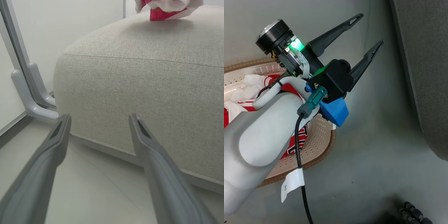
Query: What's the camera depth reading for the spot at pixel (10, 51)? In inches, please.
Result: 18.8 in
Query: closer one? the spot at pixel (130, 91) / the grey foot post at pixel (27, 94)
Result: the spot at pixel (130, 91)
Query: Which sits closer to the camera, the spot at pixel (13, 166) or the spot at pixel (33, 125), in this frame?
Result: the spot at pixel (13, 166)
